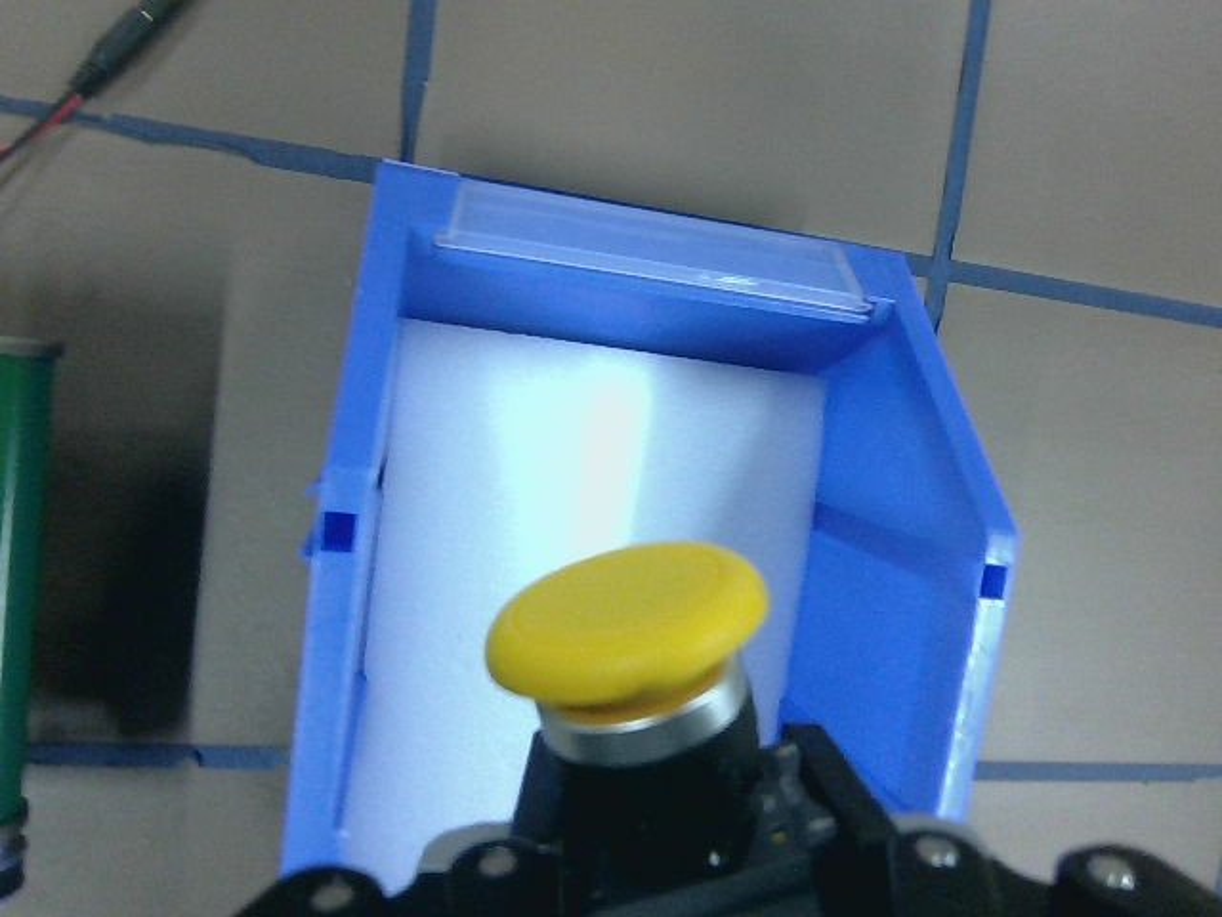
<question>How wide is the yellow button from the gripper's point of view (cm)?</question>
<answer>It's about 4.2 cm across.</answer>
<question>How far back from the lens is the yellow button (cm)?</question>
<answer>Looks like 13.5 cm.</answer>
